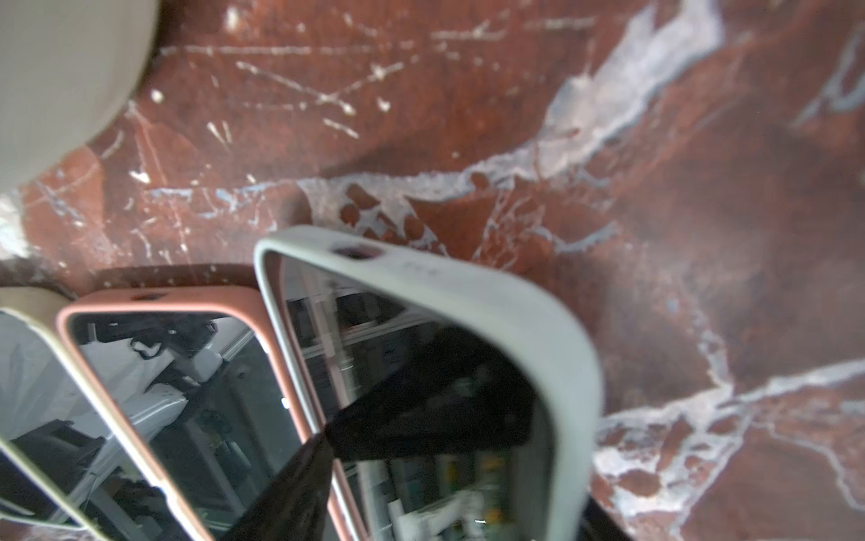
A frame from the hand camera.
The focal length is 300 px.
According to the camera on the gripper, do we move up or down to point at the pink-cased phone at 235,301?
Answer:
up
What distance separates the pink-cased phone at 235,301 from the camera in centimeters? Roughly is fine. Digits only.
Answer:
8
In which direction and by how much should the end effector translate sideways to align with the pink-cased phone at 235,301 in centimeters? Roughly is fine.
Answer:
left: 5
